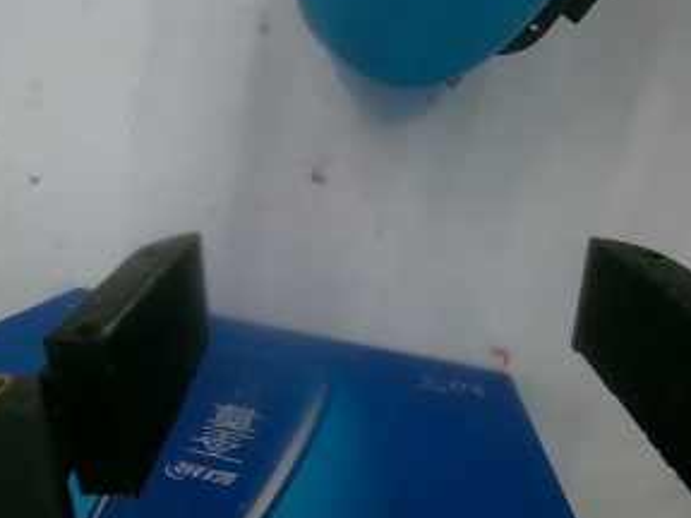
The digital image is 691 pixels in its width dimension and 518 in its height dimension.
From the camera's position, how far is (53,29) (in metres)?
0.258

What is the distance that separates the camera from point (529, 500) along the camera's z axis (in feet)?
0.594

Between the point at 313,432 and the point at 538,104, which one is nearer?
the point at 313,432

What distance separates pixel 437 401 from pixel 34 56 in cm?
26.3

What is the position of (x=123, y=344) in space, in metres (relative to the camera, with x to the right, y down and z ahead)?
(-0.030, 0.012, 0.071)

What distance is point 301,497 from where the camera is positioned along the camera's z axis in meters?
0.163

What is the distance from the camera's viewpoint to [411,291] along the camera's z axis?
27.4 cm

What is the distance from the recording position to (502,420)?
22.8cm

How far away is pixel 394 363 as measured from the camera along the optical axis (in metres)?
0.266

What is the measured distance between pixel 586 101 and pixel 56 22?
264 millimetres

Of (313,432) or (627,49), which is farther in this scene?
(627,49)

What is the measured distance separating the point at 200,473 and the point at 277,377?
6.7cm

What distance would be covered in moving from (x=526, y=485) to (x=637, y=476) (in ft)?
0.472

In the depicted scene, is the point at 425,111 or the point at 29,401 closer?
the point at 29,401

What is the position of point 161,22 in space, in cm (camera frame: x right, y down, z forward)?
(-9.0, -11.6, 25.3)

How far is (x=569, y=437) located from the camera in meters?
0.287

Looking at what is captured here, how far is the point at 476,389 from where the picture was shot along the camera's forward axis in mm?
253
